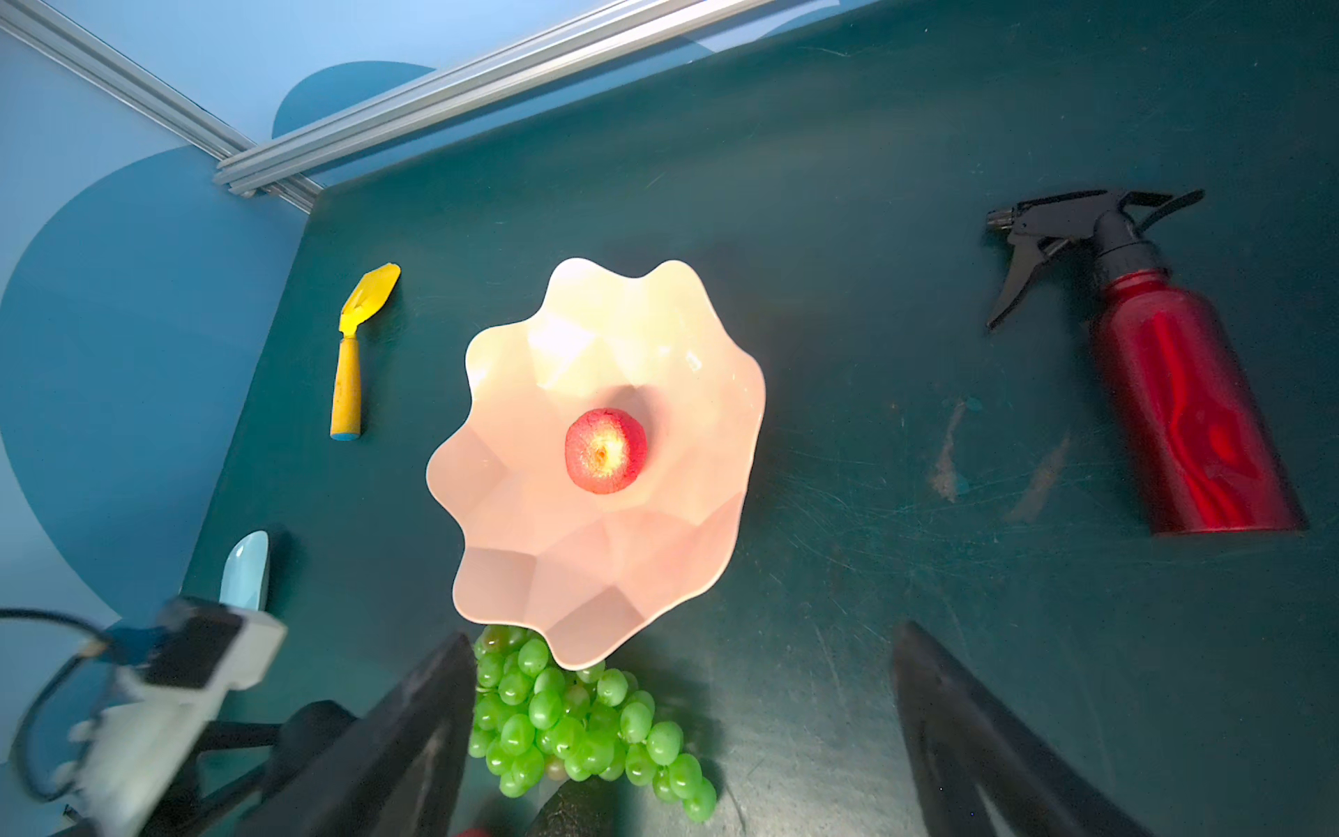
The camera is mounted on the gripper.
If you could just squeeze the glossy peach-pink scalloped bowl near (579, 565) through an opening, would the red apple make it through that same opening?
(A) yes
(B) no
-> (A) yes
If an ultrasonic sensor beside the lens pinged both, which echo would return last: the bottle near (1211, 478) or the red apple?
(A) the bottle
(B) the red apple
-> (B) the red apple
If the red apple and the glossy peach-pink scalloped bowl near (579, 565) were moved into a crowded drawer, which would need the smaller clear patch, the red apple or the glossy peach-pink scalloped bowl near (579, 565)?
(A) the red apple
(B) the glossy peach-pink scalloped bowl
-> (A) the red apple
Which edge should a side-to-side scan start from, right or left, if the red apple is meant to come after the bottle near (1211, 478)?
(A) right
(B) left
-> (A) right
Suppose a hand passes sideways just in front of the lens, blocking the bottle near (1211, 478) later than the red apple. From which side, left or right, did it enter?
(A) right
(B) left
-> (B) left
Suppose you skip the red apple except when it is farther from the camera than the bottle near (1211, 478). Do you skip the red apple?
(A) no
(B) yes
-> (A) no
